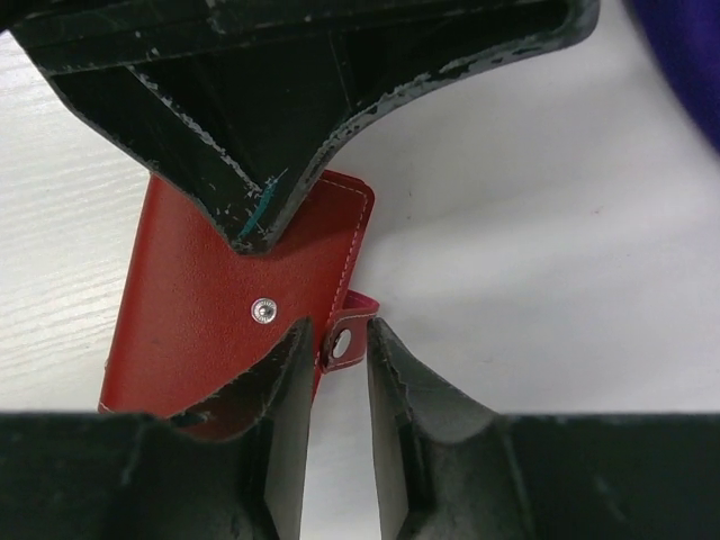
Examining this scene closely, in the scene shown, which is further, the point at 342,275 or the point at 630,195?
the point at 630,195

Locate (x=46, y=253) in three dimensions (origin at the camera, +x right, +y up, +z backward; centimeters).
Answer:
(-11.3, 0.6, -17.1)

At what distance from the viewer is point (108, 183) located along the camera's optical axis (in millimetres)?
170

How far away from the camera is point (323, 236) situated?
0.166 metres

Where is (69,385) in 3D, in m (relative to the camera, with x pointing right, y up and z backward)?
(-0.110, -0.044, -0.180)

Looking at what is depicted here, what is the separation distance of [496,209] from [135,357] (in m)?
0.146

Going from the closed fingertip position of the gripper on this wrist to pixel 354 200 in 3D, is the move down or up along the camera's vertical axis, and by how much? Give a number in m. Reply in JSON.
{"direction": "up", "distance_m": 0.041}

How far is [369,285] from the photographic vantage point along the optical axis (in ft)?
0.626

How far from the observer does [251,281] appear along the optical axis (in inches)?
6.56

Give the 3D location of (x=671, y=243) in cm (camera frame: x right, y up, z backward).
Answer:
(13.1, 1.1, -20.8)

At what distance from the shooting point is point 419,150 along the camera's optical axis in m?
0.185

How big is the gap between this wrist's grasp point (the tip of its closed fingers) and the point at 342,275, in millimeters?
24

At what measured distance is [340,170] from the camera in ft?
0.595

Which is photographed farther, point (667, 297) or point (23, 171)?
point (667, 297)

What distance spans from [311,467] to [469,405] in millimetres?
137

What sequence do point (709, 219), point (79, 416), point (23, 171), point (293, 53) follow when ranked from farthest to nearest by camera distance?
point (709, 219) → point (23, 171) → point (293, 53) → point (79, 416)

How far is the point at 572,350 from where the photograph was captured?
20.9 cm

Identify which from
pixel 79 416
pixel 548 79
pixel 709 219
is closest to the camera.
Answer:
pixel 79 416

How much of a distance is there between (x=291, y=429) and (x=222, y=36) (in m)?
0.063

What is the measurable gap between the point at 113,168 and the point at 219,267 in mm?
53

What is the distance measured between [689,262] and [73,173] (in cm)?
24.8

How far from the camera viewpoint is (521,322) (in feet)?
0.667

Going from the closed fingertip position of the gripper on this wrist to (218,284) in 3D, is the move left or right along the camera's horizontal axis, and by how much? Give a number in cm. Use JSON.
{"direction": "left", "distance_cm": 4.2}

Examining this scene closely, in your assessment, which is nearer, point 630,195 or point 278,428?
point 278,428

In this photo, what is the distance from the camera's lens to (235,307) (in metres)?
0.167

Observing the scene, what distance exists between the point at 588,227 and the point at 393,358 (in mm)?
134

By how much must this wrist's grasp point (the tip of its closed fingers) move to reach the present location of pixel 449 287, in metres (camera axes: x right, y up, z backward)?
(0.042, 0.010, -0.047)
